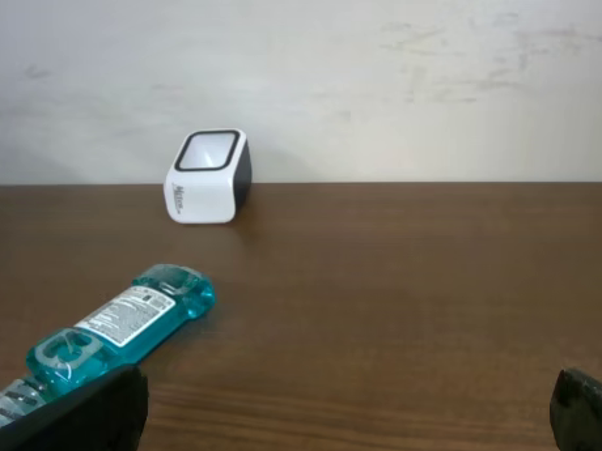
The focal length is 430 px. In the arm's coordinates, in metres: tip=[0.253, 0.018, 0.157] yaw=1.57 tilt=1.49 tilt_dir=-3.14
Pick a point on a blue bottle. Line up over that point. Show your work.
Blue bottle: pixel (169, 296)
Spot straight below the gripper: below the image
Error right in the image ≈ -0.159 m
Error up in the image ≈ 0.219 m
Image right, in the arm's axes = (cos(yaw), sin(yaw)) = (cos(1.57), sin(1.57)) = (0.001, 1.000)
Image up, in the arm's axes = (-sin(yaw), cos(yaw)) = (-1.000, 0.001)
Move = error right × image right + error up × image up = -0.159 × (0.001, 1.000) + 0.219 × (-1.000, 0.001) = (-0.219, -0.159) m
New position = tip + move = (0.253, 0.018) + (-0.219, -0.159) = (0.034, -0.141) m
Length of the move = √((-0.219)² + (-0.159)²) = 0.271 m
Lined up before the move (within 0.02 m)? 0.271 ≥ 0.02, so no
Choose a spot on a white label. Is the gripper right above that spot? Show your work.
White label: pixel (128, 314)
Spot straight below the gripper: below the image
Error right in the image ≈ -0.183 m
Error up in the image ≈ 0.195 m
Image right, in the arm's axes = (cos(yaw), sin(yaw)) = (cos(1.57), sin(1.57)) = (0.001, 1.000)
Image up, in the arm's axes = (-sin(yaw), cos(yaw)) = (-1.000, 0.001)
Move = error right × image right + error up × image up = -0.183 × (0.001, 1.000) + 0.195 × (-1.000, 0.001) = (-0.195, -0.183) m
New position = tip + move = (0.253, 0.018) + (-0.195, -0.183) = (0.058, -0.165) m
Length of the move = √((-0.195)² + (-0.183)²) = 0.267 m
Lined up (within 0.02 m)? 0.267 ≥ 0.02, so no
